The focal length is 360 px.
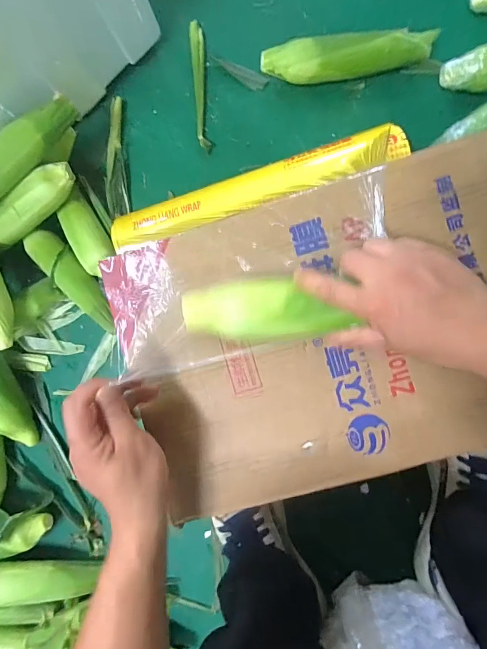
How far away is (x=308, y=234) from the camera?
1.234 feet

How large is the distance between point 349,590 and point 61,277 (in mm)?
616

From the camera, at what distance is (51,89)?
515 mm

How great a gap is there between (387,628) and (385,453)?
0.26m

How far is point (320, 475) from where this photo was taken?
1.228ft

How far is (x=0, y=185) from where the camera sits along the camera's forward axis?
502 mm

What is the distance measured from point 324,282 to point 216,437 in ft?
0.65

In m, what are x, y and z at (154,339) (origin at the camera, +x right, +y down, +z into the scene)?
(-0.091, 0.016, 0.373)

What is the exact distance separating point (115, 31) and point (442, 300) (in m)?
0.58

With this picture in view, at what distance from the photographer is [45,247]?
0.57 metres

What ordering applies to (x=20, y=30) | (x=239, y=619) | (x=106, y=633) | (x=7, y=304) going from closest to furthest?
(x=106, y=633) < (x=239, y=619) < (x=20, y=30) < (x=7, y=304)

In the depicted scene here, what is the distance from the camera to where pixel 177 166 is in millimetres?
600

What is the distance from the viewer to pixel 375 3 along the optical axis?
579 mm

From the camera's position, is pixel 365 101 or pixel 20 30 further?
pixel 365 101

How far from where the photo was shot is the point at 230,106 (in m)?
0.59

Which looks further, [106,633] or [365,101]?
[365,101]

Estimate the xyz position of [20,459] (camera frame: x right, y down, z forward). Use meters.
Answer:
(-0.379, 0.230, 0.620)

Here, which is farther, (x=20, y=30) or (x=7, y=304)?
(x=7, y=304)

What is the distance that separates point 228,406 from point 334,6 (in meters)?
0.65

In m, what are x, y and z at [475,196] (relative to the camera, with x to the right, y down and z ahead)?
(0.227, -0.126, 0.356)

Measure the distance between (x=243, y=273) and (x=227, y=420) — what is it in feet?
0.51

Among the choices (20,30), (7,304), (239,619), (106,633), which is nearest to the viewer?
(106,633)

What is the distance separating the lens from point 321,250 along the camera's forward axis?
0.38 m
